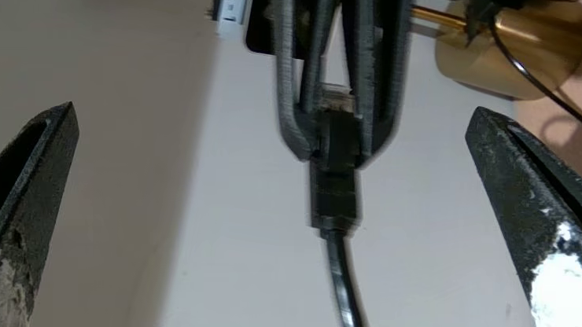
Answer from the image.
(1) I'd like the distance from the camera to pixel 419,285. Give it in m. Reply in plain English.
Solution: It's about 0.522 m away.
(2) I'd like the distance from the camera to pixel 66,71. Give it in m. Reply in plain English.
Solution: It's about 0.444 m away.
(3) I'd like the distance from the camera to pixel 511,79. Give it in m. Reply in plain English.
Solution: It's about 0.594 m away.
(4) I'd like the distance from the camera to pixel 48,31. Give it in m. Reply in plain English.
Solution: It's about 0.450 m away.
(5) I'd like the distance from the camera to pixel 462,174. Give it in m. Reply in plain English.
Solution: It's about 0.596 m away.
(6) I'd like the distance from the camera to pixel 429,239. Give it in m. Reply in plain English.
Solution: It's about 0.547 m away.
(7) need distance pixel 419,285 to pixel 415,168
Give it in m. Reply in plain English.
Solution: I get 0.126 m.
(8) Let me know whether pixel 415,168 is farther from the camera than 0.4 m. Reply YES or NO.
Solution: YES
